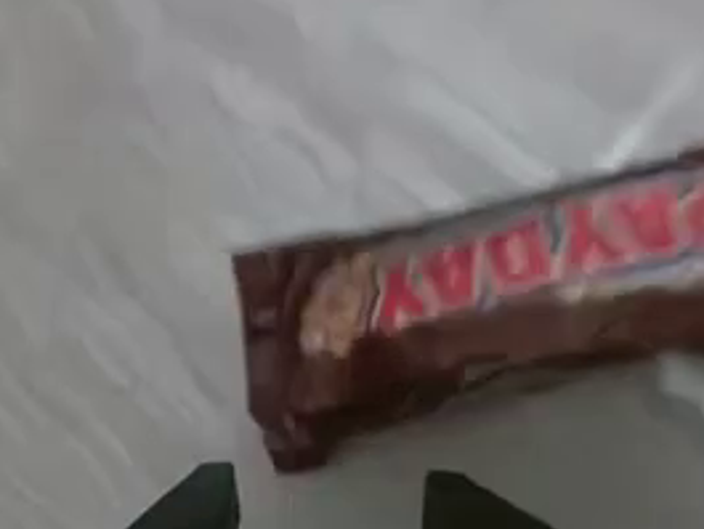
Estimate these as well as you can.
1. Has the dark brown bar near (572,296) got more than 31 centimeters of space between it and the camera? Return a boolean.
false
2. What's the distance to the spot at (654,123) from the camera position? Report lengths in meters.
Its depth is about 0.154 meters.
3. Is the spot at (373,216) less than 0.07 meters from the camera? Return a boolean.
false
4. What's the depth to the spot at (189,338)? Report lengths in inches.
Somewhere near 6.7 inches.
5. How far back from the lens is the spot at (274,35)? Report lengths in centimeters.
The depth is 17.1 centimeters.
